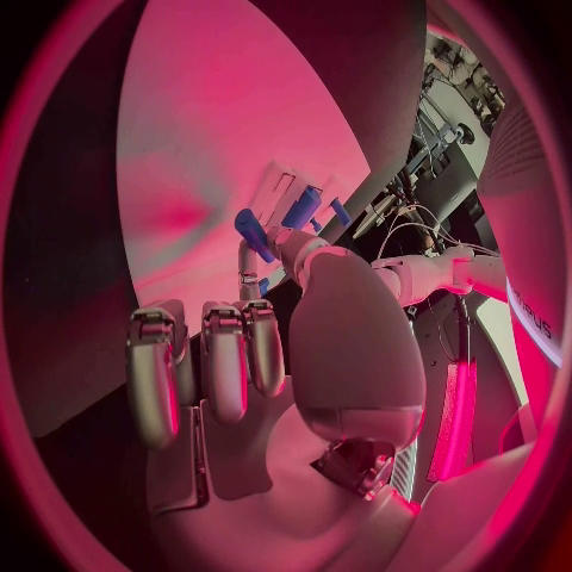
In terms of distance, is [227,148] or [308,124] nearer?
[227,148]

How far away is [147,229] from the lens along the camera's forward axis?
83mm

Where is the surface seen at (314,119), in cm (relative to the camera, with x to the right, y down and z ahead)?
(2.7, -11.1, 10.6)

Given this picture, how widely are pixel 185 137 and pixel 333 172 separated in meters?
0.191

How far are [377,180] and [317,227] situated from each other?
323mm

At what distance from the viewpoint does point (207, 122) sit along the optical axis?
6.4 centimetres

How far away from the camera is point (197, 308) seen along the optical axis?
0.764ft

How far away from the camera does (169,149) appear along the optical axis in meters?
0.061

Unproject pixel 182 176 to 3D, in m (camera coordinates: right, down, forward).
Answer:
(-0.060, -0.053, 0.079)

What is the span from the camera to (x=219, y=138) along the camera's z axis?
7.7 cm

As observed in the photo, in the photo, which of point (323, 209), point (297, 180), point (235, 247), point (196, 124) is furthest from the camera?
point (323, 209)

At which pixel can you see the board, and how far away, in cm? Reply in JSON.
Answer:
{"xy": [228, 167], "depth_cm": 9.7}

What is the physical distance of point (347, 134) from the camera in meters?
0.144

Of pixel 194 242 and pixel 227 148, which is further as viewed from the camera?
pixel 194 242

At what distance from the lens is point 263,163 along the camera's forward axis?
4.55 inches

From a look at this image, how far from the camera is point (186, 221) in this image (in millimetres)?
106

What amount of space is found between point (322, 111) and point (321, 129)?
0.017m
